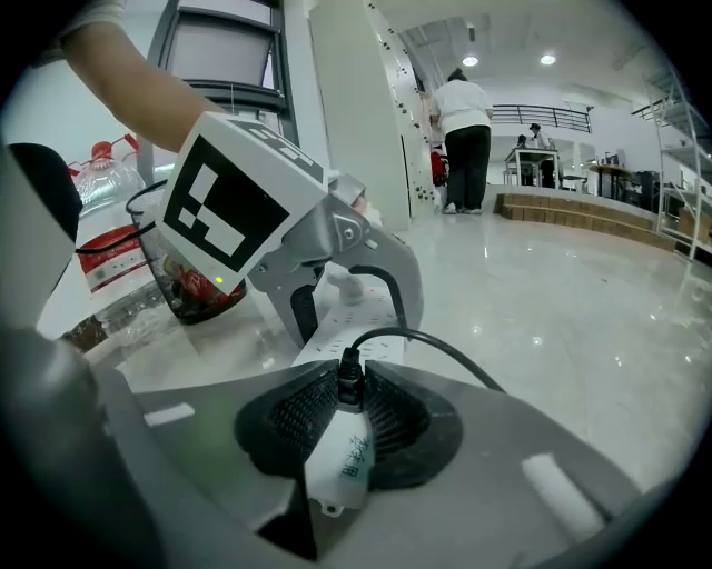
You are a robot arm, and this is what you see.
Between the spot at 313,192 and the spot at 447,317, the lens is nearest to the spot at 313,192.
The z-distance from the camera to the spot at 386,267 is 12 cm.
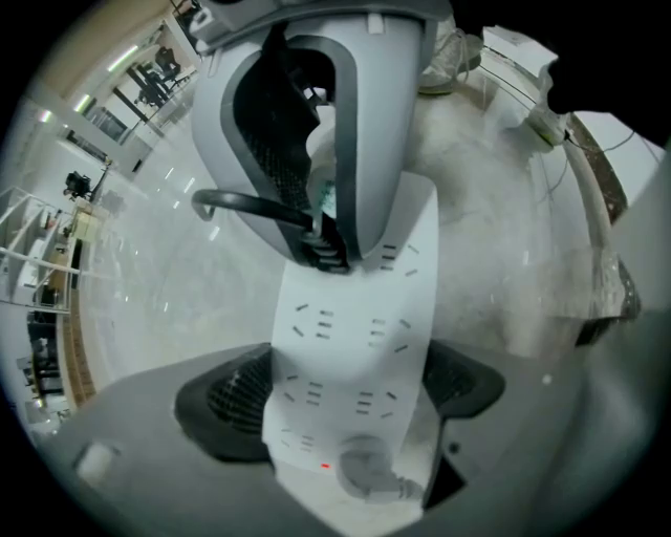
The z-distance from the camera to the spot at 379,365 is 7 cm.
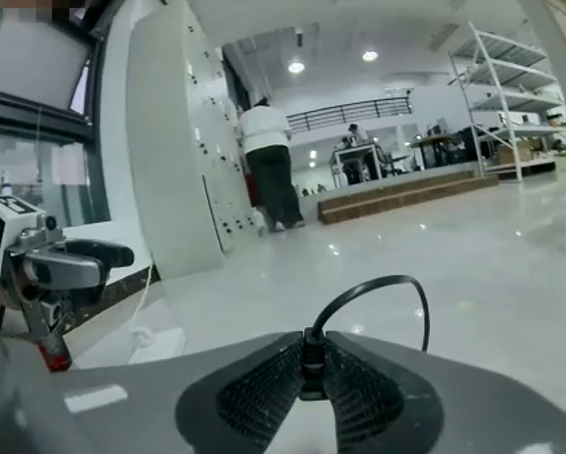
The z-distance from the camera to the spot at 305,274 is 56 cm.
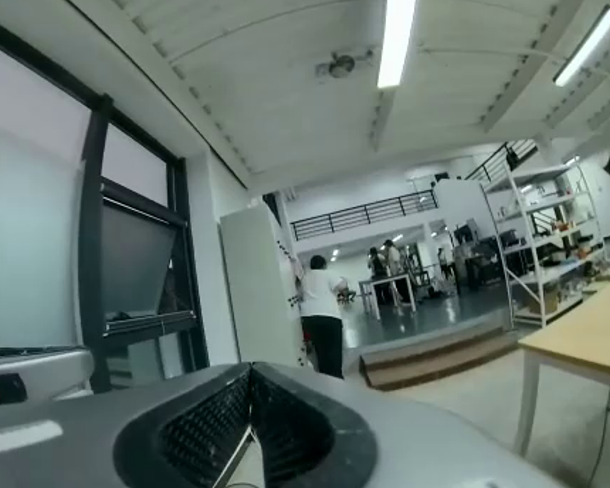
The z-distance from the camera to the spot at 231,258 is 148 cm.
